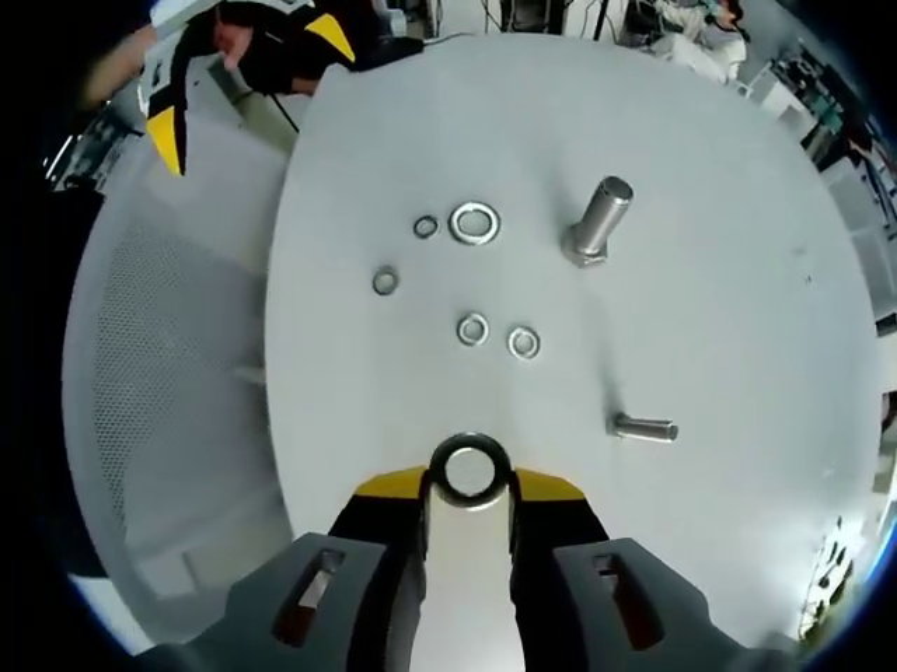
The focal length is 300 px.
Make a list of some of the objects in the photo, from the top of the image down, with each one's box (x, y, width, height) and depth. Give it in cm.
- large metal bolt: [562, 176, 72, 91], 15.9 cm
- large metal bolt: [611, 413, 67, 29], 14.4 cm

